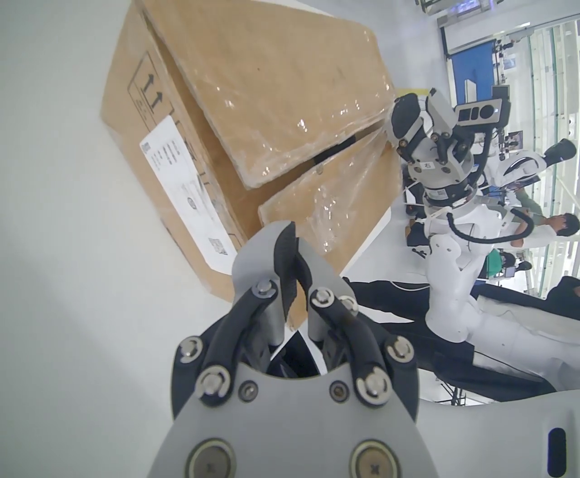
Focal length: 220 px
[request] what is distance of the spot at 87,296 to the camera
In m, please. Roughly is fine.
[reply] 0.20 m
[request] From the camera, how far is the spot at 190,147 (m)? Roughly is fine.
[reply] 0.13 m
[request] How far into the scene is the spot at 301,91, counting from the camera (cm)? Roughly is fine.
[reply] 16 cm
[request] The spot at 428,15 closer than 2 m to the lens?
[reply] No
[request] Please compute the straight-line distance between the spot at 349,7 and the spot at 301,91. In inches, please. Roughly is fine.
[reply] 95 in
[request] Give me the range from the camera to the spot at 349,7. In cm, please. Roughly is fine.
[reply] 167 cm
